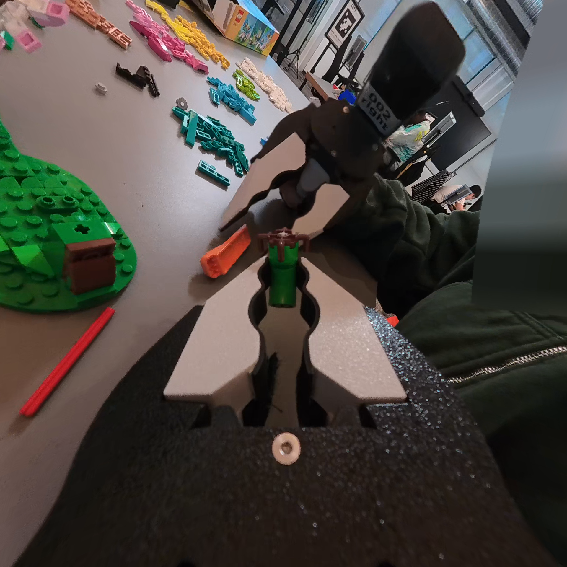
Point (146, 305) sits 0.131 m from the camera.
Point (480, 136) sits 4.338 m from the camera.
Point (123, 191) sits 0.159 m from the camera.
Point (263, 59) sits 0.667 m from the camera.
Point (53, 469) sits 0.083 m from the camera.
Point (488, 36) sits 4.021 m from the camera.
